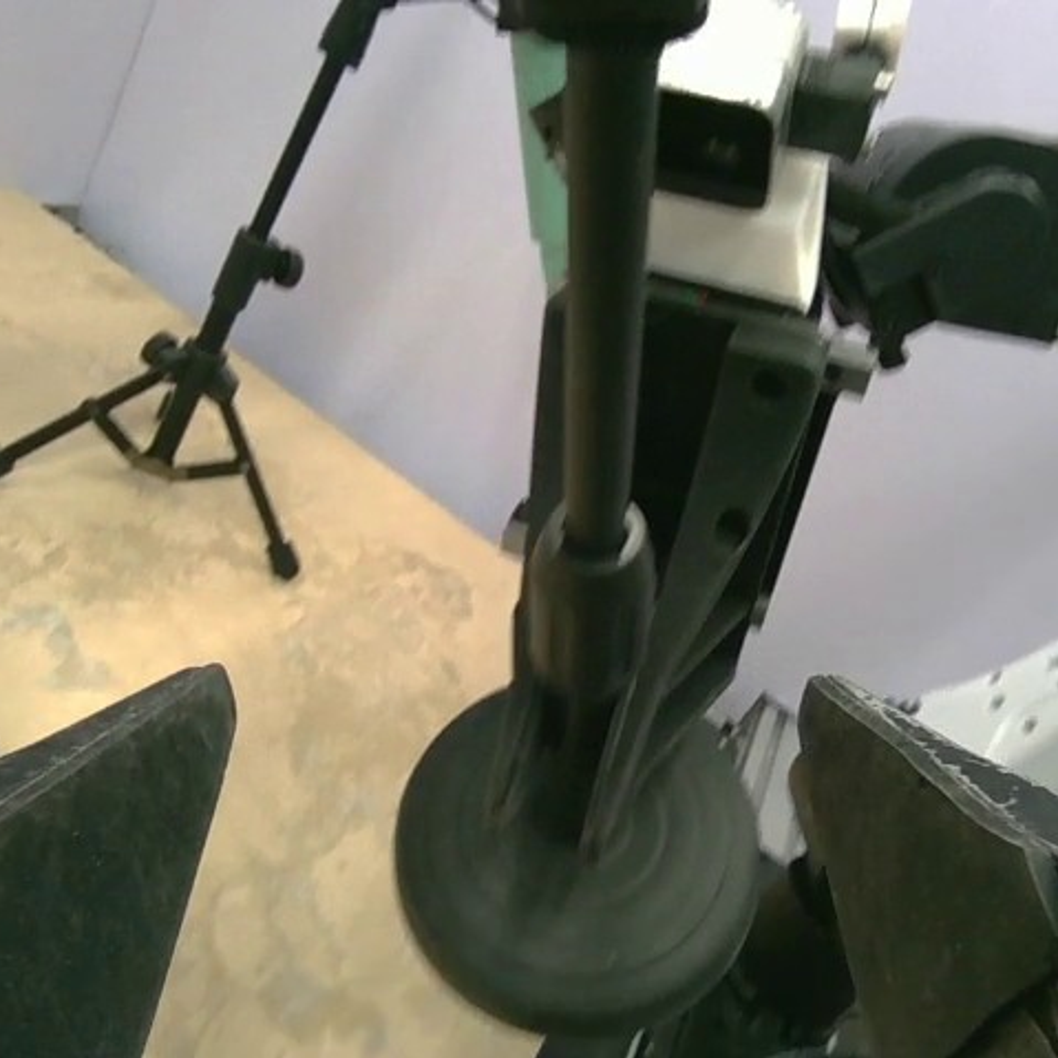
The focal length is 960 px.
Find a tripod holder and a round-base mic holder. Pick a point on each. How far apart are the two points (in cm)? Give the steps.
Tripod holder: pixel (186, 363), depth ~ 49.9 cm
Round-base mic holder: pixel (577, 944), depth ~ 25.1 cm
Offset in the image plane ~ 28.2 cm
Depth offset = 49.9 - 25.1 = 24.8 cm
Distance = sqrt(offset in the image plane**2 + depth offset**2) = sqrt(28.2**2 + 24.8**2) = 37.6 cm
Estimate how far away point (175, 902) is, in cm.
12.6
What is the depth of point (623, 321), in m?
0.124
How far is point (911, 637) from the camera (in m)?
0.693
